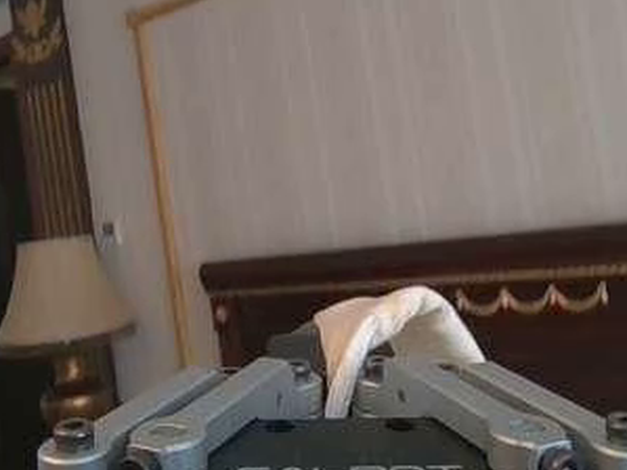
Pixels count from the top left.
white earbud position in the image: No white earbud in this image
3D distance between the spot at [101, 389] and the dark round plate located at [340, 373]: No dark round plate in this image
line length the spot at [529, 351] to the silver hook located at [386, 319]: Silver hook not found
depth reading for the spot at [133, 250]: 2.68 meters
